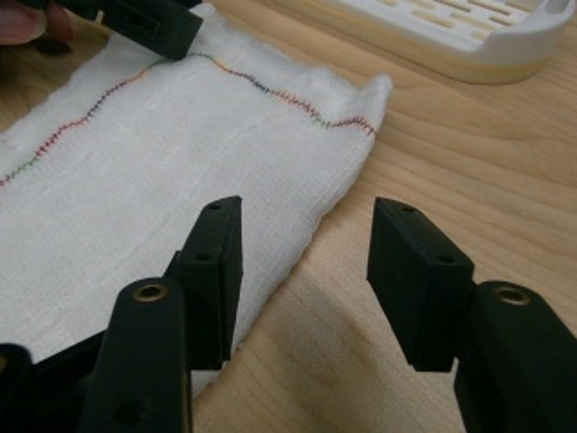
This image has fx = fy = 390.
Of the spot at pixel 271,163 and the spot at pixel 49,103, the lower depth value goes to the spot at pixel 271,163.
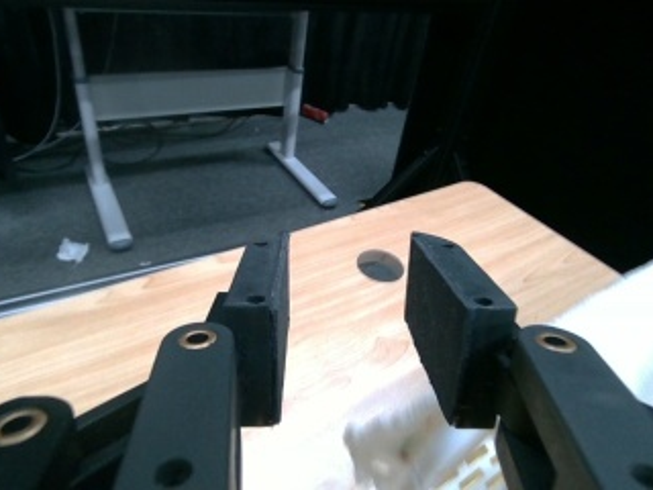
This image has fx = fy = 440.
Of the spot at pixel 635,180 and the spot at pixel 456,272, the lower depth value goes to the spot at pixel 456,272.
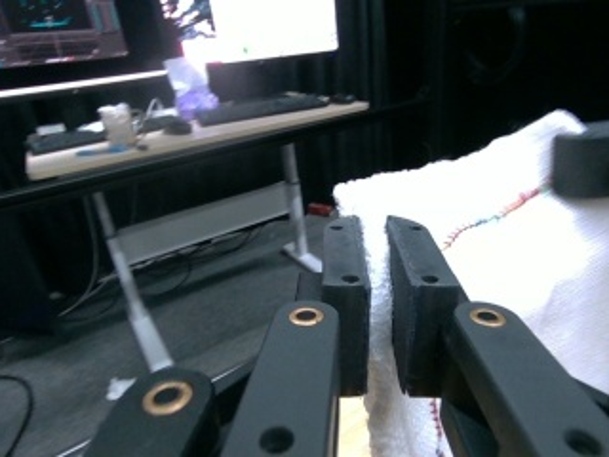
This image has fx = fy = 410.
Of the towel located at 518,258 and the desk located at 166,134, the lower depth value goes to the towel.
